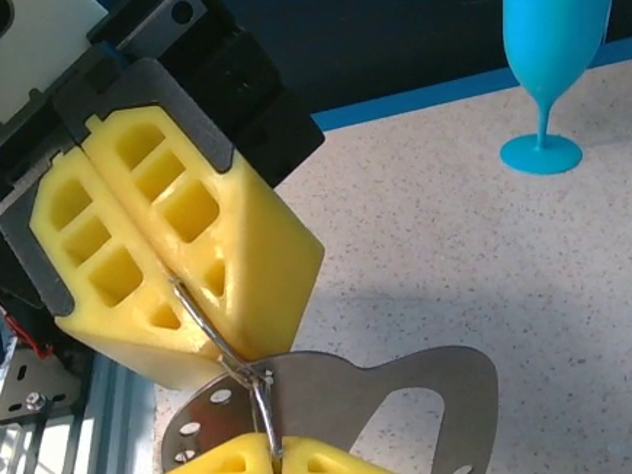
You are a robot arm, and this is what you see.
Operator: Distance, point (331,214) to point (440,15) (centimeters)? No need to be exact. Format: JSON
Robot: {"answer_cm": 32}
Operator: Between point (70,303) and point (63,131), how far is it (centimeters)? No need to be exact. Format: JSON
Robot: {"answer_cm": 5}
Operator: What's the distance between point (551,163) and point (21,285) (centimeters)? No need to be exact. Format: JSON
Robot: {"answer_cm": 52}
